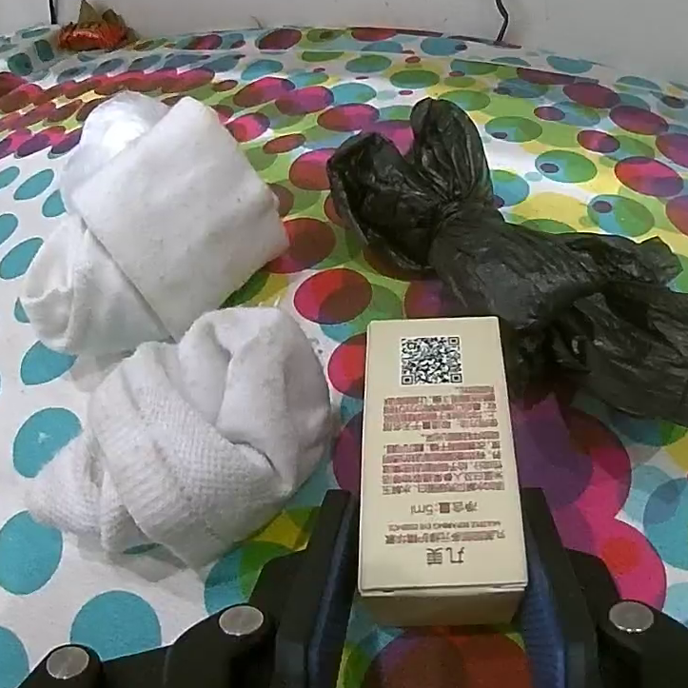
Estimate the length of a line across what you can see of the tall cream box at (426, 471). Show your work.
Real size ≈ 2.9 cm
Endpoints: (360, 471), (517, 471)
Size in pixels = 517 − 360 = 157 px
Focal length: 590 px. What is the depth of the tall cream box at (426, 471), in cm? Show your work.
Depth = focal length × real size ÷ size in pixels = 590 × 2.9 ÷ 157 = 10.9 cm
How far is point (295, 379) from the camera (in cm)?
12.1
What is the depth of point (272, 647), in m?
0.074
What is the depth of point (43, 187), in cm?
22.7
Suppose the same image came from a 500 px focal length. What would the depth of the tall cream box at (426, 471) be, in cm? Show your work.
Depth = focal length × real size ÷ size in pixels = 500 × 2.9 ÷ 157 = 9.2 cm
